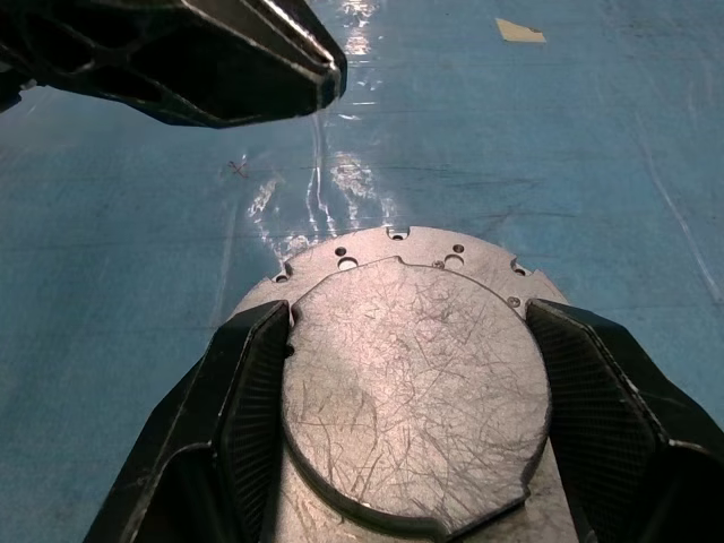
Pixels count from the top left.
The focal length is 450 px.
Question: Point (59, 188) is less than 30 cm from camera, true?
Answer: Yes.

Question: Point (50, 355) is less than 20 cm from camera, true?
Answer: Yes.

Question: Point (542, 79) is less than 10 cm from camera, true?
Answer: No.

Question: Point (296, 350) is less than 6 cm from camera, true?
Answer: No.

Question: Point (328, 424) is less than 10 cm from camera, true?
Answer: Yes.

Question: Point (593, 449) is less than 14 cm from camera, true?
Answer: Yes.

